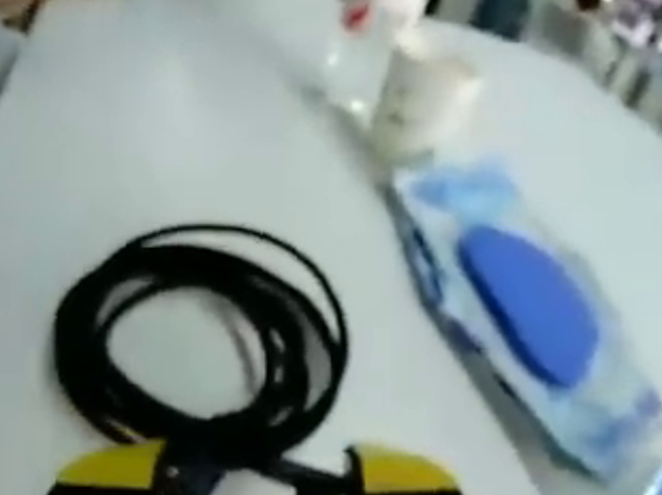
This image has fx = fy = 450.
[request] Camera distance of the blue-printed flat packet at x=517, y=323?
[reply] Around 216 millimetres.
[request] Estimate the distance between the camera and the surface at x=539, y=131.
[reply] Around 492 millimetres.
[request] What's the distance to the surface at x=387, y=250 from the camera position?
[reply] Around 244 millimetres.
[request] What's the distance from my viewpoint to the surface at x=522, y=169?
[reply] Around 389 millimetres.
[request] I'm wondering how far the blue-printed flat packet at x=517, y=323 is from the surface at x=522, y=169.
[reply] Around 220 millimetres.
